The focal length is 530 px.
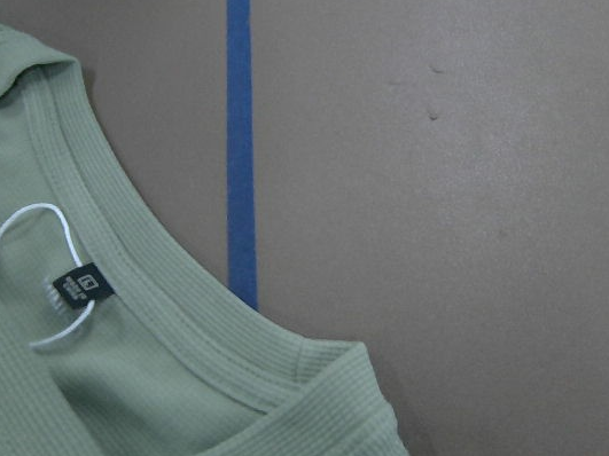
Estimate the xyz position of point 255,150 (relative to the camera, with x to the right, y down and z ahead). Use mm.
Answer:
(-19, -30, 202)

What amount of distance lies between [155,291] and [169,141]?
6.0cm

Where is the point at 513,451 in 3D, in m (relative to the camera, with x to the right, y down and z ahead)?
(0.062, 0.067, 0.159)

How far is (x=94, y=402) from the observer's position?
0.17m

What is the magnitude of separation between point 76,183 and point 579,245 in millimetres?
183

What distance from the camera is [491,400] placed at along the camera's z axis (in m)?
0.17

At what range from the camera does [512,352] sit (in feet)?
0.55

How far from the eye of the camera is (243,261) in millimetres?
187

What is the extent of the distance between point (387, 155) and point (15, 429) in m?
0.15

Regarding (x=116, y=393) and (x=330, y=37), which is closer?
(x=116, y=393)

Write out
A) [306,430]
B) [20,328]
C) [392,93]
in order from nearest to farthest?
1. [306,430]
2. [20,328]
3. [392,93]

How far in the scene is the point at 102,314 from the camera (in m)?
0.18

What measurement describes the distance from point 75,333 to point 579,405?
16.4 centimetres

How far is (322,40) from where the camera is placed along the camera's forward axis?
21.7 centimetres

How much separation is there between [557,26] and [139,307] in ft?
0.64

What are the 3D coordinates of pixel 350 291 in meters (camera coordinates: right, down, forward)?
(0.016, 0.022, 0.181)

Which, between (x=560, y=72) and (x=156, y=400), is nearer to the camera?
(x=156, y=400)

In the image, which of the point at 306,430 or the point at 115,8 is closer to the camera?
the point at 306,430

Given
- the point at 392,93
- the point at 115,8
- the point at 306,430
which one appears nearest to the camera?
the point at 306,430

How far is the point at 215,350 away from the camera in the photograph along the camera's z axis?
6.94 inches

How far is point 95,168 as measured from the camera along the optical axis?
20.4cm

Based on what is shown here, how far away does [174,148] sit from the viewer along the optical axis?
20.5 centimetres
